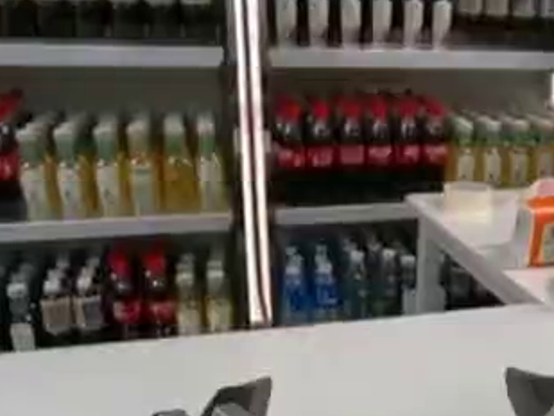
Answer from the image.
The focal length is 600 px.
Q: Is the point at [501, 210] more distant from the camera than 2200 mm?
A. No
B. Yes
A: A. No
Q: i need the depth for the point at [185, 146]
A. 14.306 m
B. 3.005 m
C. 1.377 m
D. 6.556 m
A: C. 1.377 m
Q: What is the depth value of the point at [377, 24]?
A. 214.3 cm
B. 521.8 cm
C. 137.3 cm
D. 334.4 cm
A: C. 137.3 cm
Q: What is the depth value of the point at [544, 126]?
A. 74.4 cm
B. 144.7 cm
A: B. 144.7 cm
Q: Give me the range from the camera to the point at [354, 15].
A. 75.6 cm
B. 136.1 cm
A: B. 136.1 cm
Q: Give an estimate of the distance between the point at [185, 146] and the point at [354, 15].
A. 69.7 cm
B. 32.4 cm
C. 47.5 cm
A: C. 47.5 cm
